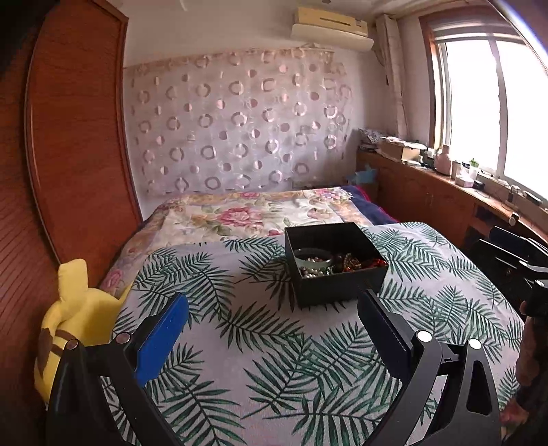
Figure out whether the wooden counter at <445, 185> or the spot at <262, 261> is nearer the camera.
the spot at <262, 261>
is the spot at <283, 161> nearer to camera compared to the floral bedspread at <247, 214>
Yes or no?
no
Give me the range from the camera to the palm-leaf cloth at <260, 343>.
22.7 centimetres
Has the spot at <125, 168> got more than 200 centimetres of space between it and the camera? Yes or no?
no
